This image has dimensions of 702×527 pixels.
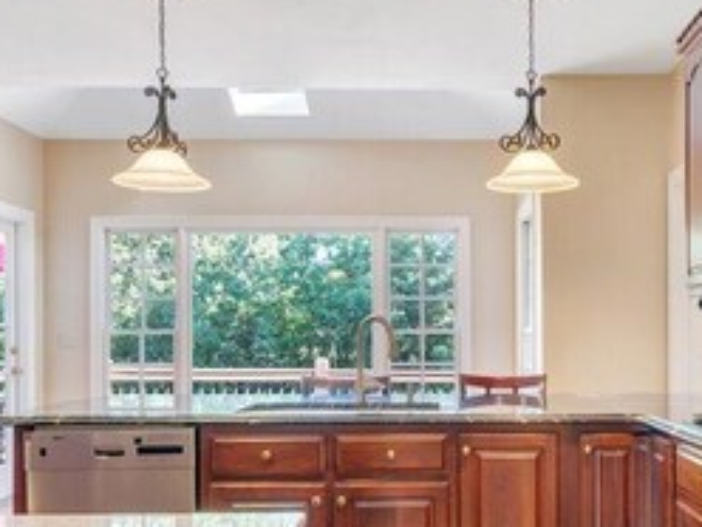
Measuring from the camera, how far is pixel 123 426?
3.45m

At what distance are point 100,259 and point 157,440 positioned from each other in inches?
167

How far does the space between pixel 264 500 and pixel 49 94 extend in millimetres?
4389

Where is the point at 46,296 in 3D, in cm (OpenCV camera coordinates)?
(-231, 28, 740)

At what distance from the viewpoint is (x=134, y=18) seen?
432cm

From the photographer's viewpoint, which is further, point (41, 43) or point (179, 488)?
point (41, 43)

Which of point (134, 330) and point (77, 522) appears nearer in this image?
point (77, 522)

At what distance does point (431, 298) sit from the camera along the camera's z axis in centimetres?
714

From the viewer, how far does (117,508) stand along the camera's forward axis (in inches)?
135

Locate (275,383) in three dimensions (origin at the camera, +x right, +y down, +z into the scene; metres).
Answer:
(-0.58, 0.99, 7.46)

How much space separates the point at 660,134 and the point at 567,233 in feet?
2.37

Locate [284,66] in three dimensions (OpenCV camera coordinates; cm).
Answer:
(-32, -101, 494)

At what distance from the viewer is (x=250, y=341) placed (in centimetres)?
740

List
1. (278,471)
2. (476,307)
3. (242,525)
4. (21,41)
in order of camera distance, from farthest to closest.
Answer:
(476,307) → (21,41) → (278,471) → (242,525)

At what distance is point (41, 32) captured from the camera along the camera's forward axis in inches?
181

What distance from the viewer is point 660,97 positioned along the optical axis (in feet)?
15.6

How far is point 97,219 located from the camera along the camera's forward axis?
747cm

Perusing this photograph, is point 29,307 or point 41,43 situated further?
point 29,307

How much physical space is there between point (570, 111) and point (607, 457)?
2.21 meters

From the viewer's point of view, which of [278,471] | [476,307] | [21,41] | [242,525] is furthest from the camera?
[476,307]

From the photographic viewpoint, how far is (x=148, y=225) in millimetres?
7439

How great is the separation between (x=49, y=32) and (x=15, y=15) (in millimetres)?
228

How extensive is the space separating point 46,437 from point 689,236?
2.55 m
